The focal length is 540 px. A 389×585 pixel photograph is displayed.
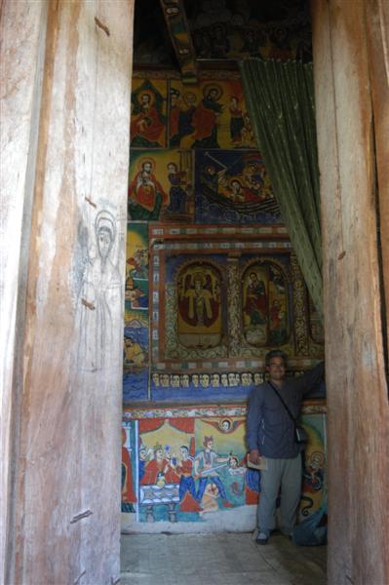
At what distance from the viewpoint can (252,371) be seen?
5.96 meters

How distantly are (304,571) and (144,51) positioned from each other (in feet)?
19.2

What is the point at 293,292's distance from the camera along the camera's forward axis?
623 centimetres

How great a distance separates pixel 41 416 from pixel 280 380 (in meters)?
4.13

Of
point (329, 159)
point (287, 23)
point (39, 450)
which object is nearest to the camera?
point (39, 450)

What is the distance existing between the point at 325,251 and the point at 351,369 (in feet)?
1.97

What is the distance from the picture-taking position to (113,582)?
2113mm

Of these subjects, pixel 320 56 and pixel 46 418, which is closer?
pixel 46 418

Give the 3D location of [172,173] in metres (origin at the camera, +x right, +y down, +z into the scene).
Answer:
(-0.26, -1.41, 6.37)

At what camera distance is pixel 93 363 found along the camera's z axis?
2084 mm

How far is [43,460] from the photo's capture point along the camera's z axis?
1.79 metres

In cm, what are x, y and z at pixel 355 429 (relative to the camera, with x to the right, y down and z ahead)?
(63, 53, 211)

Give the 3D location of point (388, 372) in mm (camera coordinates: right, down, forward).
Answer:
(706, 292, 1969)

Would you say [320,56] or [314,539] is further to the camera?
[314,539]

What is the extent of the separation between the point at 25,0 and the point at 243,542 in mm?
4785

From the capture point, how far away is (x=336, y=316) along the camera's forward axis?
7.68 ft

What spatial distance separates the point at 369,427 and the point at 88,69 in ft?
5.85

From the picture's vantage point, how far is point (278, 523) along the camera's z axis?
18.1 ft

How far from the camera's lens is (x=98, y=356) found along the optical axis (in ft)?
6.95

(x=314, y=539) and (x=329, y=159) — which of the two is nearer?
(x=329, y=159)

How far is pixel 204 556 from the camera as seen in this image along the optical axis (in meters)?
4.67

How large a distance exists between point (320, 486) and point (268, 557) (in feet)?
4.20

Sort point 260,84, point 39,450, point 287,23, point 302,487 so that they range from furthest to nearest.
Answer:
point 287,23
point 302,487
point 260,84
point 39,450
